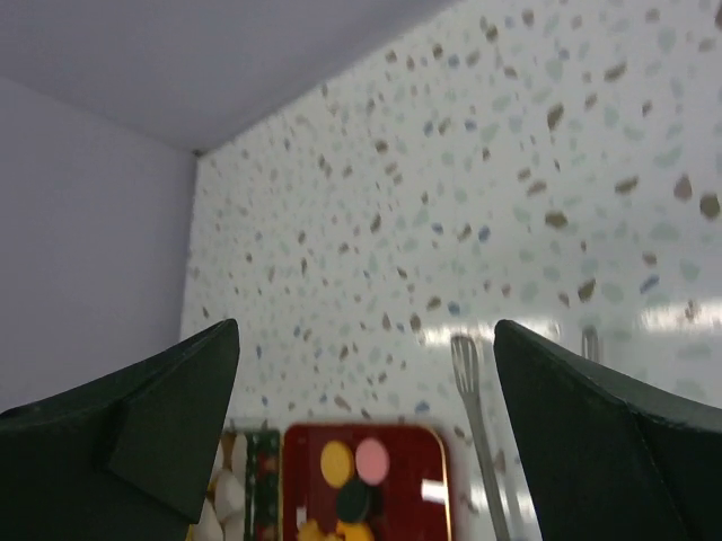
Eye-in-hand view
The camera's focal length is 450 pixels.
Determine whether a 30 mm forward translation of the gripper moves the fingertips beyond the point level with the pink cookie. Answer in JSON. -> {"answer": false}
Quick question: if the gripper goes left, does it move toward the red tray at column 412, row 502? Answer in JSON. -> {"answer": false}
